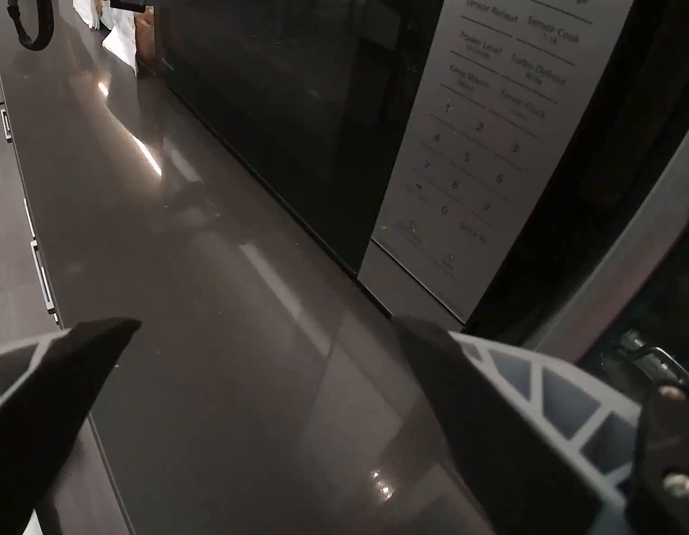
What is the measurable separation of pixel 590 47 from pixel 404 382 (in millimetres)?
216

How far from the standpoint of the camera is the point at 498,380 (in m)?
0.082

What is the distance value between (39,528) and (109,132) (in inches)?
32.88

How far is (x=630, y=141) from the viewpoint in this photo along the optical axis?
0.183 meters

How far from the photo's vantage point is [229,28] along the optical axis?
362mm

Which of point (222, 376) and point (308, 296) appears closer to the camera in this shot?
point (222, 376)

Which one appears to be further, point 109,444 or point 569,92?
point 109,444

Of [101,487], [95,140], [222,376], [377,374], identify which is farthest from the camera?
[101,487]

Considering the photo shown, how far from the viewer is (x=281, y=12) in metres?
0.300

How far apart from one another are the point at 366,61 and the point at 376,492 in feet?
0.806

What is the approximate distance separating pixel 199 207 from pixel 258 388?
0.184m

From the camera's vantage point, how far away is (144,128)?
0.456m

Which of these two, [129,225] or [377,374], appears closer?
[377,374]

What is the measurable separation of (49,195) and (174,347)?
207 mm

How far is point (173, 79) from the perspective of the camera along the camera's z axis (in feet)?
1.646

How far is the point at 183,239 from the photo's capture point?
0.349m

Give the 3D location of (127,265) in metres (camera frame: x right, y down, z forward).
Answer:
(-0.165, 0.001, 0.319)

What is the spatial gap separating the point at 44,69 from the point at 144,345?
50.5 cm

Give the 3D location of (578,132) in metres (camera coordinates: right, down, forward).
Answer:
(0.100, -0.055, 0.186)

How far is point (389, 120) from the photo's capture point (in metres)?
0.260

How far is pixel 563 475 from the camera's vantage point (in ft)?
0.219

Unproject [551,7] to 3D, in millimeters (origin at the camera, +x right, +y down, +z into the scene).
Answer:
(88, -104, 171)

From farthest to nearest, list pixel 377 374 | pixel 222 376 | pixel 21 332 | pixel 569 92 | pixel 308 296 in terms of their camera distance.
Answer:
pixel 21 332 > pixel 308 296 > pixel 377 374 > pixel 222 376 > pixel 569 92
